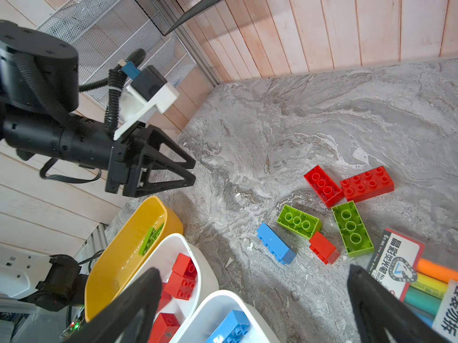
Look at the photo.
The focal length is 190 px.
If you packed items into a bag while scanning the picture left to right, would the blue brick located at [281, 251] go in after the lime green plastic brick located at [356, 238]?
No
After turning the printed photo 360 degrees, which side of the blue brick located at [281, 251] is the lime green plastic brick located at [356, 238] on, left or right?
Right
